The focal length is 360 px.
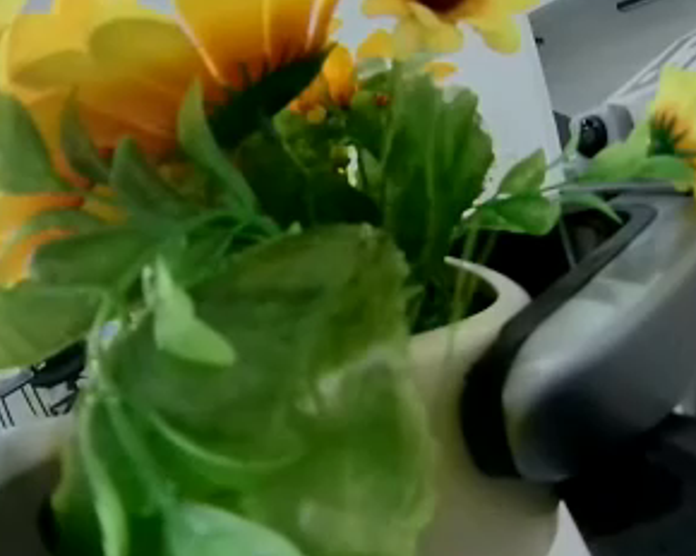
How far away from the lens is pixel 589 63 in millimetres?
2391

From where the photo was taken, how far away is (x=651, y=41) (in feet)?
6.296

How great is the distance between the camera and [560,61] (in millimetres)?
2581

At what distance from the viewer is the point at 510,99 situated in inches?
62.85

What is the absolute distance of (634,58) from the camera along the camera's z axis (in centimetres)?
207.5

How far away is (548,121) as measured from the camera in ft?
4.893
